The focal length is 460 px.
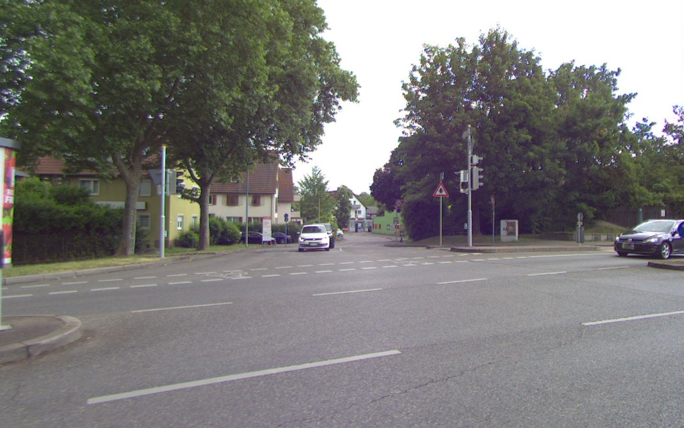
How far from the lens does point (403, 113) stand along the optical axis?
35375mm

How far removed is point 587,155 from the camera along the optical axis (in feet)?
96.3

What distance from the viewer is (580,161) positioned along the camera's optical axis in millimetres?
29744

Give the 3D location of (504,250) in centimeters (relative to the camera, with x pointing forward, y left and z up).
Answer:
(1711, -624, -133)

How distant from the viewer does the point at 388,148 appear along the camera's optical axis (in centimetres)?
6306

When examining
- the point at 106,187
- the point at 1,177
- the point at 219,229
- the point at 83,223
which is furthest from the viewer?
the point at 219,229

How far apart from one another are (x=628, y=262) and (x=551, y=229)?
19746mm

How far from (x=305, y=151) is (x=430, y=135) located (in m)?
8.76

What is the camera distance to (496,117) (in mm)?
30111

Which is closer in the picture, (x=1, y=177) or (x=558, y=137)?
(x=1, y=177)

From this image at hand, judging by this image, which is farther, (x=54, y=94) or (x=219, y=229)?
(x=219, y=229)

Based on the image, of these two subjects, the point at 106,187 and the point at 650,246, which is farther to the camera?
the point at 106,187

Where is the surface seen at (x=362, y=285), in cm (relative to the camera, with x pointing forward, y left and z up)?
(896, -42, -134)

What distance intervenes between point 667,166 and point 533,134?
1064 centimetres

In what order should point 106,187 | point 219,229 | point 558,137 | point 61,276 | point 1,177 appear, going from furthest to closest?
point 219,229, point 106,187, point 558,137, point 1,177, point 61,276

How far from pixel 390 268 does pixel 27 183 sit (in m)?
34.7

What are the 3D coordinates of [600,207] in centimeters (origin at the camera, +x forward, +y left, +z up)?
(3115, -1838, 46)

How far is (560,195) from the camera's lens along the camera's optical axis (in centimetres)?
3274

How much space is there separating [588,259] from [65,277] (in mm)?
14576

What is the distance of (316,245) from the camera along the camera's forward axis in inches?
954

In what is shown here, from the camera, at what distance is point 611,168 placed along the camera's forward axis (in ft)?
100

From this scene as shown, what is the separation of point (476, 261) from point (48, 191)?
32.3 meters

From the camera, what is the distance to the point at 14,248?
27613 millimetres
